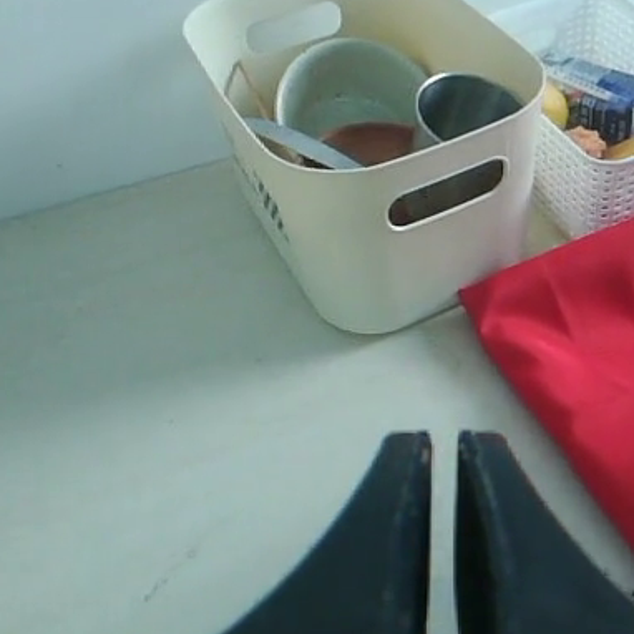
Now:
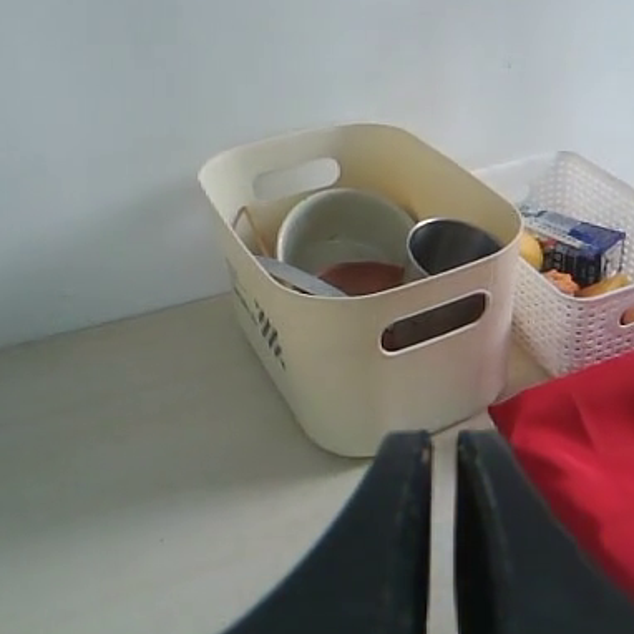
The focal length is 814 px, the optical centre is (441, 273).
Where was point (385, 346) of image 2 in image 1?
[393, 220]
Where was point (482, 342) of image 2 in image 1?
[499, 212]
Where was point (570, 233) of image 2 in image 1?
[598, 83]
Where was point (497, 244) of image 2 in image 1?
[516, 103]
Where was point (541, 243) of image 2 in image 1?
[567, 95]
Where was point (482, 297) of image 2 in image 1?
[499, 164]
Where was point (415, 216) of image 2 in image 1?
[428, 69]
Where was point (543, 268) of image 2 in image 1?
[568, 124]
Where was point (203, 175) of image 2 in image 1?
[188, 28]
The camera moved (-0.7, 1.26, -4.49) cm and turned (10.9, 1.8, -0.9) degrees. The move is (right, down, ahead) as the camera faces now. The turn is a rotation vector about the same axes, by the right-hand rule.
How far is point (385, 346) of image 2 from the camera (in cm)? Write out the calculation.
Same point in image 1: (393, 220)
Lens distortion: small
Corrected for the turn = (393, 220) rotated by (-10.9, -1.8, 0.9) degrees = (366, 375)
Shift in y = 375 - 346 = 29 px
Pixels from centre = 375 - 273 = 102 px
Depth = (focal length * move down - pixels from centre * move ahead) / shift = (814 * 1.26 - 102 * (-4.49)) / 29 = (1025.64 - (-457.98)) / 29 = 1483.62 / 29 = 51.2 cm
